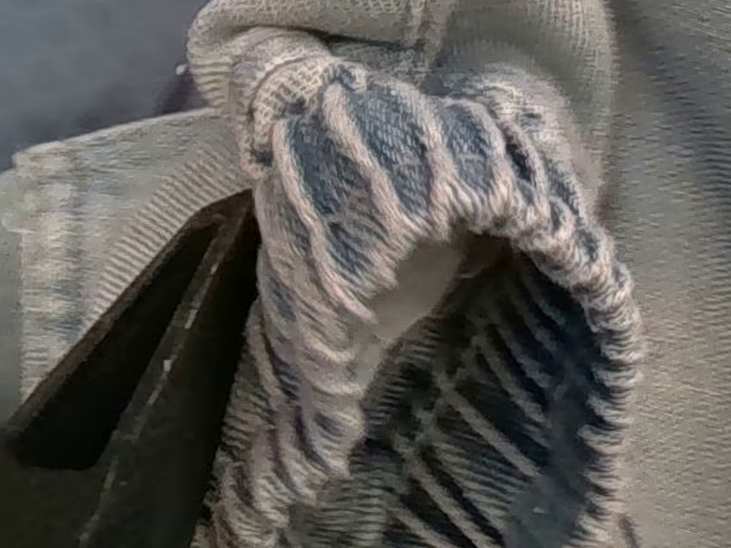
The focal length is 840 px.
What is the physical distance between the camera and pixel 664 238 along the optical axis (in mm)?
133

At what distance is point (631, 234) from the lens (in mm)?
134

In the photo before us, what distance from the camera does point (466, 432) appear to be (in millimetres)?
118

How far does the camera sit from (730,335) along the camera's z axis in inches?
5.05

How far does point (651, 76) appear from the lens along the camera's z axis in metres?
0.131

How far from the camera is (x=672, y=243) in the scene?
13.2 centimetres
